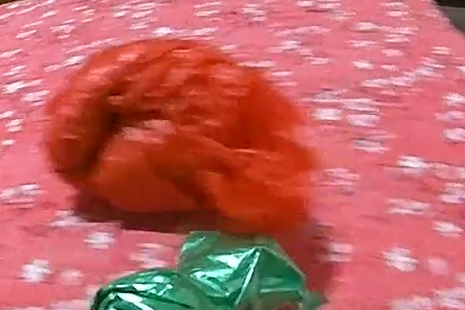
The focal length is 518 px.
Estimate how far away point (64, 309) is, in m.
0.170
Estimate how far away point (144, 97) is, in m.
0.170
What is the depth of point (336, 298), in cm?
16.4
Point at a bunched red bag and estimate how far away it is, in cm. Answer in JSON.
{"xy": [182, 139], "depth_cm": 16.2}
